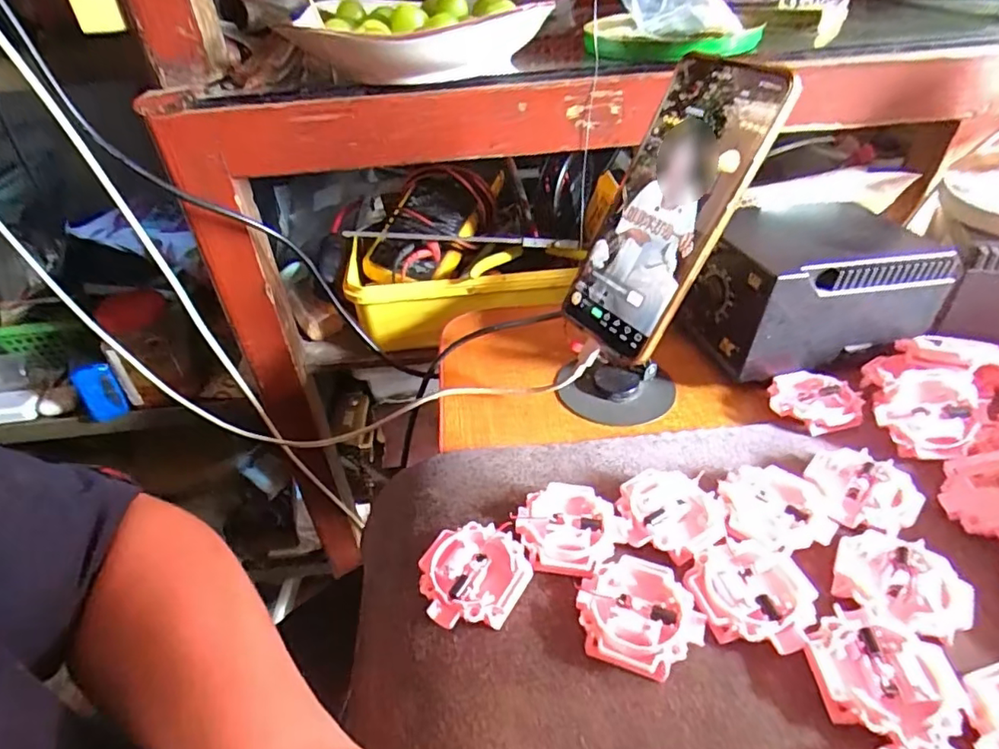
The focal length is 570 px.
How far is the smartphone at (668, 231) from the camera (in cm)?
33.1
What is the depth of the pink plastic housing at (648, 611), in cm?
26.4
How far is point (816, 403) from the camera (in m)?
0.361
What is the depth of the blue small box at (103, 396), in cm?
65.3
